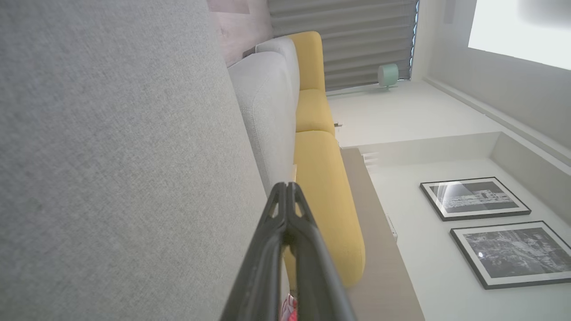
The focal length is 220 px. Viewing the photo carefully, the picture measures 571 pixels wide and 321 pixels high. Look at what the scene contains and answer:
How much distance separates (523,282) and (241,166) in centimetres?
166.0

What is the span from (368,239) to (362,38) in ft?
10.533

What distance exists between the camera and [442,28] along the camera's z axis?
2.942m

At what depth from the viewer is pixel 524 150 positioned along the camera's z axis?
1.681 meters

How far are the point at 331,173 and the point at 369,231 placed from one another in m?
0.399

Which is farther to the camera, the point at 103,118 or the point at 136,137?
the point at 136,137

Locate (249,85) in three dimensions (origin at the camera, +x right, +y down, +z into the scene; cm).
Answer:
(-12.0, -28.2, 72.4)

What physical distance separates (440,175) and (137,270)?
2.368 m

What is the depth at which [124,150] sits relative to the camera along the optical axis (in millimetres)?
147

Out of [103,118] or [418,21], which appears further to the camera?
[418,21]

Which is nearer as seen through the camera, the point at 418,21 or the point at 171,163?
the point at 171,163

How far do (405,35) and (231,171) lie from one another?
157.24 inches

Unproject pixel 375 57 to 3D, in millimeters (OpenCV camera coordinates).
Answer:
(1417, -1771, 3391)

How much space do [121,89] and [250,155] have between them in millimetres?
291

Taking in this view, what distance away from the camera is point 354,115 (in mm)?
2700

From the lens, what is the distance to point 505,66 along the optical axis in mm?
2014

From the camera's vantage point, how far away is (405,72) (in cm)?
348.7

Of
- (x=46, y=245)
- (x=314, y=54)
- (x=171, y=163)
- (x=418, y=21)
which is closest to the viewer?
(x=46, y=245)

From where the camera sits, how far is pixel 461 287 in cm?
116.1

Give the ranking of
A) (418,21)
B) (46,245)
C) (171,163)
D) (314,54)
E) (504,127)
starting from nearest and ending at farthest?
(46,245)
(171,163)
(504,127)
(314,54)
(418,21)

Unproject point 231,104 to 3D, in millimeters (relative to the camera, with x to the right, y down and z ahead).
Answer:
(-88, -108, 359)

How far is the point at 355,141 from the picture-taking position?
2148 mm

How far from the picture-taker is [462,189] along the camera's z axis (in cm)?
173.5
